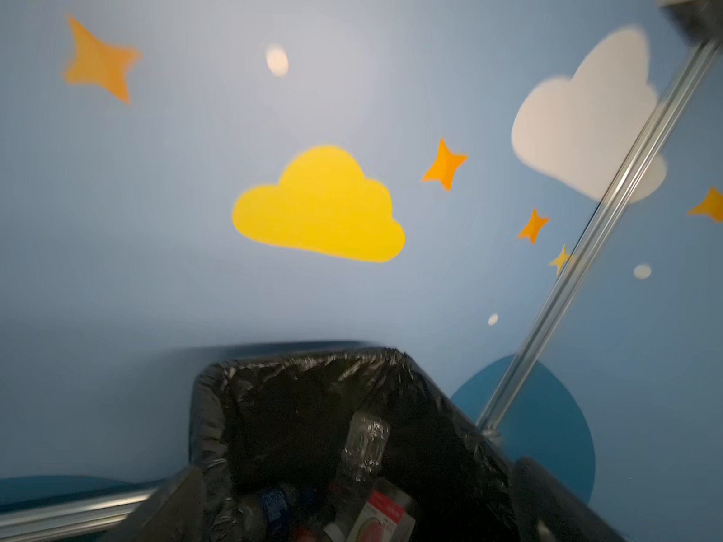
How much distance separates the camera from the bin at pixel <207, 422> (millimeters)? 252 millimeters
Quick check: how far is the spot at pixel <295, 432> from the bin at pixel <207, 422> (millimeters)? 167 millimeters
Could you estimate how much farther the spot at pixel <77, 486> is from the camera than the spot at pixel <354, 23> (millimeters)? 84 millimeters
